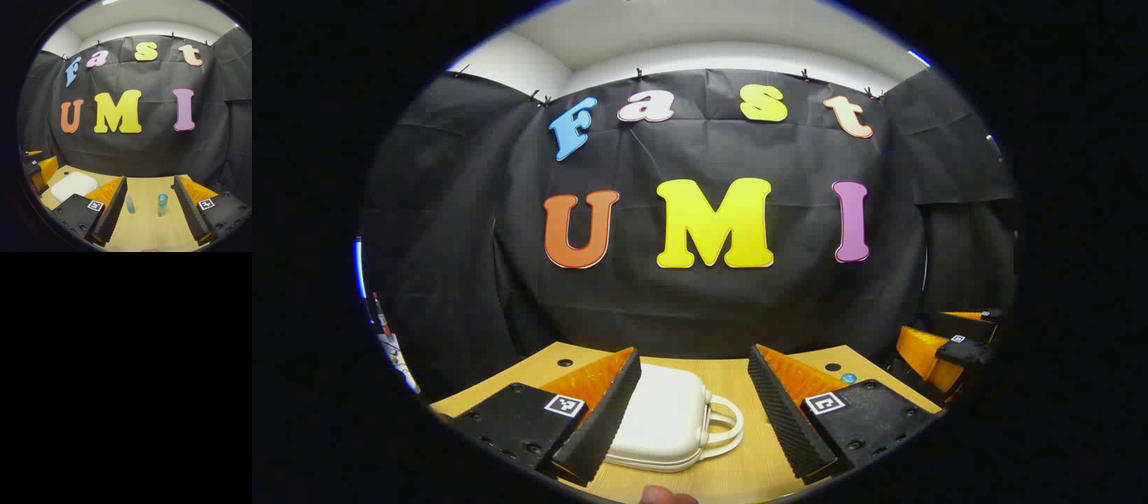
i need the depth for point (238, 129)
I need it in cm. 53.6 centimeters.
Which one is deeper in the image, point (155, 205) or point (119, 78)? Point (119, 78).
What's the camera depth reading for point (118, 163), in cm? 77.7 centimeters.
